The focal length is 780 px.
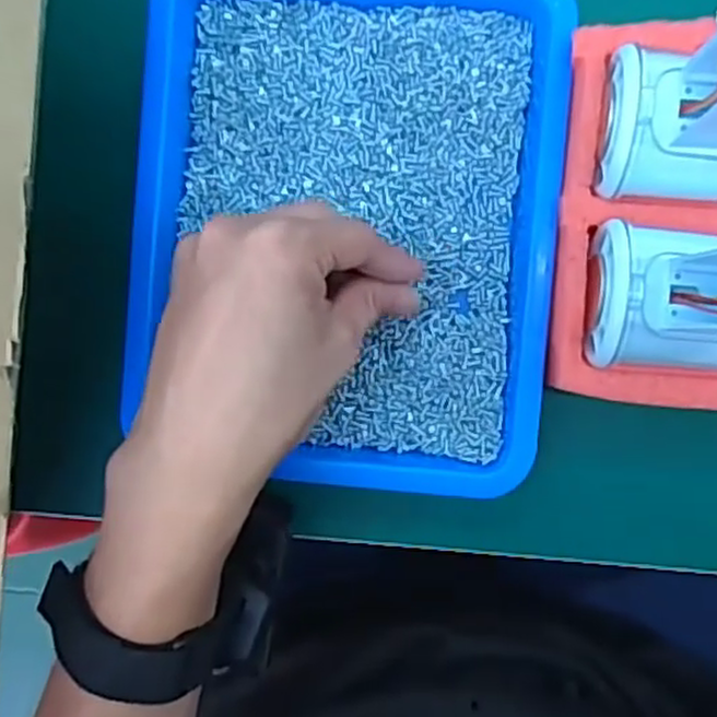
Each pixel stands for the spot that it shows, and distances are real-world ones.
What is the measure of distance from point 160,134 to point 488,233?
14.4cm

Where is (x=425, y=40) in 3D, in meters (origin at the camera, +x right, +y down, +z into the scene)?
(0.029, -0.136, 0.327)

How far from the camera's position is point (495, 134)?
0.33 meters

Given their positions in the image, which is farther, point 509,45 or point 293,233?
point 509,45

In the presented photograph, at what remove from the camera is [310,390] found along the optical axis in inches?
10.38

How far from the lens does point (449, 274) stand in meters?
0.34

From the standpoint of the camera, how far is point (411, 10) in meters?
0.33

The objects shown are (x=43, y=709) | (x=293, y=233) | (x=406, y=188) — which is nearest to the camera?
(x=293, y=233)

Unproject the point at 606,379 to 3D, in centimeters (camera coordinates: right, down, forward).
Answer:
(9.6, 0.8, 29.8)

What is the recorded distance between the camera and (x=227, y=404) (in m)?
0.25

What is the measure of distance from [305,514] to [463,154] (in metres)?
0.17

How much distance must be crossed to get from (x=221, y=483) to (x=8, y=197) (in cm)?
10.7

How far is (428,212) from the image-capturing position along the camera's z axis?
1.104 feet

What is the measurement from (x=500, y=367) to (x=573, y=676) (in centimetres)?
17.5

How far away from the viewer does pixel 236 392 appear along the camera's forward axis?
0.828 ft

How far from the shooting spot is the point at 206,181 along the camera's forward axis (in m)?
0.34

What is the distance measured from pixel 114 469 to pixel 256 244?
0.09 meters

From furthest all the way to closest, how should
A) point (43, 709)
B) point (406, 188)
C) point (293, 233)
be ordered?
point (406, 188) > point (43, 709) > point (293, 233)

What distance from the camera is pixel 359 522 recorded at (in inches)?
14.05

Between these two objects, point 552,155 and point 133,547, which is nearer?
point 133,547

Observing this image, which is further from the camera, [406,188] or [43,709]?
[406,188]

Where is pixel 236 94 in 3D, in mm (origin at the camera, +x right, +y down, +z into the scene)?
(-52, -115, 337)

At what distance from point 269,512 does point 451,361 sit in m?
0.10
